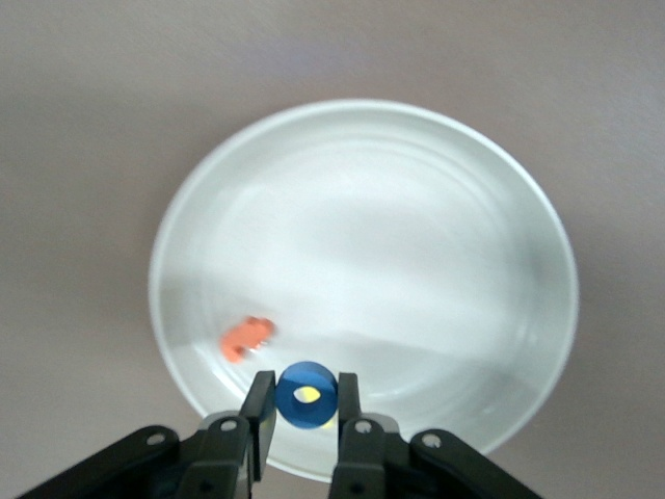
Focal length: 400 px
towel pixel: not in the image
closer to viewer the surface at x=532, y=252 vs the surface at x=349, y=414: the surface at x=349, y=414
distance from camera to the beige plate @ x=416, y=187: 18.8cm
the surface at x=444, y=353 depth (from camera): 21.5cm
